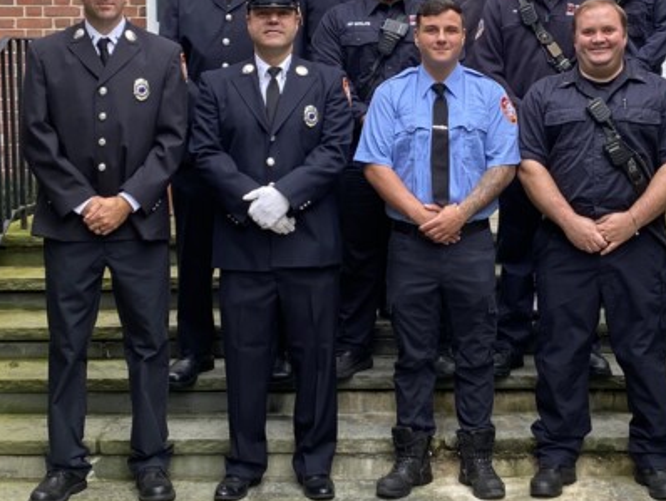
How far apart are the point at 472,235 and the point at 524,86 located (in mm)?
847

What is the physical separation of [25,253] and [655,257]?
3.26 metres

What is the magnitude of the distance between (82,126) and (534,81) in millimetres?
1801

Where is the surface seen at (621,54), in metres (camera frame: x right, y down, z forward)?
(1.07, -0.73, 4.85)

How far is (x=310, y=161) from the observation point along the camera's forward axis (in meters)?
4.98

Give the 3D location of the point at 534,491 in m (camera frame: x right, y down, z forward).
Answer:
(0.75, 0.89, 4.94)

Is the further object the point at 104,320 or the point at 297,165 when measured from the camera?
the point at 104,320

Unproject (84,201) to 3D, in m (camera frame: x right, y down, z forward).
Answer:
(-0.91, -0.18, 4.94)

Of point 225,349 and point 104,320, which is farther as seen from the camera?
point 104,320

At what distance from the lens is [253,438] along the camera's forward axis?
5.08 metres

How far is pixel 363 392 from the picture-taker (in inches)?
219

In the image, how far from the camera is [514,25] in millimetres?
5396

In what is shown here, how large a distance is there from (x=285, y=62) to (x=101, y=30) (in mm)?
707

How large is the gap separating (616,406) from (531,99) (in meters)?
1.39

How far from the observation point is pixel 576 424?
4.99 m

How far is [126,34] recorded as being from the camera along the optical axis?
5.13 metres

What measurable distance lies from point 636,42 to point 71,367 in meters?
2.64

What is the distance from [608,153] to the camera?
481cm

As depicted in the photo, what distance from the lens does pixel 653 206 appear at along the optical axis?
4754 millimetres

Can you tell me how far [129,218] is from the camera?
197 inches
